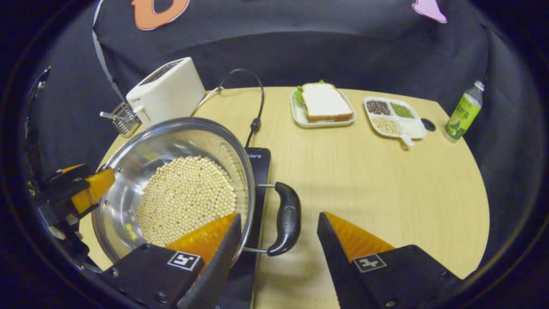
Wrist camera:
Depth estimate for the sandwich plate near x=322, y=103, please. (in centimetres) It's roughly 37.8 centimetres from the lens.
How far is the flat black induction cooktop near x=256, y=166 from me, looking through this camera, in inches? It's roughly 10.3 inches from the lens.
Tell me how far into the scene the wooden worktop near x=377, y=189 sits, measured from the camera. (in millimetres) Somewhere near 276 millimetres.
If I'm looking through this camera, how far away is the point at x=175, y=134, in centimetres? 24.7 centimetres, roughly.
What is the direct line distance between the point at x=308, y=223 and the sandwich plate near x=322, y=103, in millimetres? Best guess: 291 millimetres.
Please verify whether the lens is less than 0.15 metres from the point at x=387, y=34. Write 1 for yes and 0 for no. 0
